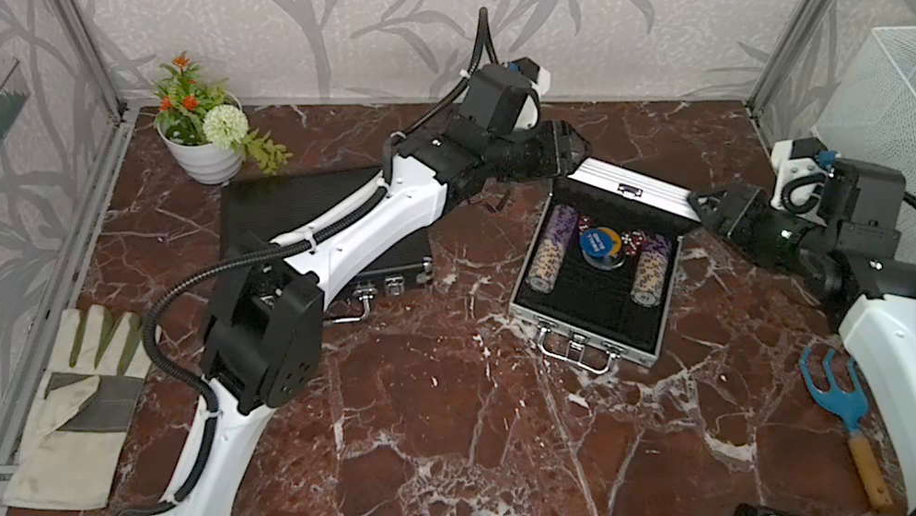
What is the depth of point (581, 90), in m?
1.26
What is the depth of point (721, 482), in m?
0.82
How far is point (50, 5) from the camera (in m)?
1.06
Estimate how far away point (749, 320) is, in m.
0.96
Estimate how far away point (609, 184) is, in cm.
84.7
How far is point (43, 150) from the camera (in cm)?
106.1
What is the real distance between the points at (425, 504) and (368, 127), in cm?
61.9
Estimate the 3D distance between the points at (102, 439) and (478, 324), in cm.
51.0
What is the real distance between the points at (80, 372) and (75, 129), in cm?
44.2
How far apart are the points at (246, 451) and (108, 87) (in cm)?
81.4
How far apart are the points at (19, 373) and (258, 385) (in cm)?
60.6
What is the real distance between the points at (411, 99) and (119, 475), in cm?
74.9
